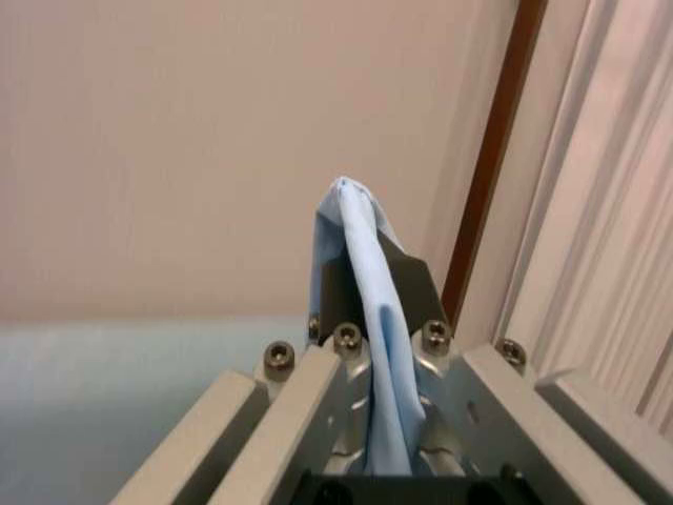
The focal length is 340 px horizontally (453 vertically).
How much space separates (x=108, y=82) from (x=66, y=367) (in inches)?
9.84

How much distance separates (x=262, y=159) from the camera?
20.69 inches

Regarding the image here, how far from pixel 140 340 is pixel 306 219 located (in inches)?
11.40

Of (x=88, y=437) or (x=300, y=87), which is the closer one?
(x=88, y=437)

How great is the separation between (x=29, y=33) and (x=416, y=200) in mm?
620

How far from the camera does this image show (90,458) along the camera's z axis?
37.1 cm

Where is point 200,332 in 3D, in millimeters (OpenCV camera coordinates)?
(-180, 80, 461)

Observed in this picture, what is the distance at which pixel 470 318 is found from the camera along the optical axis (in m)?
0.985

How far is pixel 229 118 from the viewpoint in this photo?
1.592ft

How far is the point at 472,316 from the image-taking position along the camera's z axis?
38.92 inches

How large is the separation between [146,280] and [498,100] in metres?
0.644

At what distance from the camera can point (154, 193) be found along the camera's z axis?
46.3cm

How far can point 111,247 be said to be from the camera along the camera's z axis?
455 millimetres

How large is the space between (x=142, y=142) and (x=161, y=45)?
0.309 ft

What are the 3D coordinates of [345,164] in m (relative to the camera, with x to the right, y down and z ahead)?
(0.022, -0.119, 0.606)

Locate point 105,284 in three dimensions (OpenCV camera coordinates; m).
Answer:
(-0.311, 0.031, 0.463)

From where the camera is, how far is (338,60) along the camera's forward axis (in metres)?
0.543

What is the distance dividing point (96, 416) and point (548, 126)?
109.2 centimetres

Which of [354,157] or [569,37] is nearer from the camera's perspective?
[354,157]

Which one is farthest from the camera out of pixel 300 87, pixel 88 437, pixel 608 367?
pixel 608 367

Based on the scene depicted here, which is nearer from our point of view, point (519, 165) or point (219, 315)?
point (219, 315)

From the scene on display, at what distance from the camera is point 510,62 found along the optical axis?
61.6cm

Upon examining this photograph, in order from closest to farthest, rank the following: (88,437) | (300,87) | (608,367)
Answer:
(88,437), (300,87), (608,367)
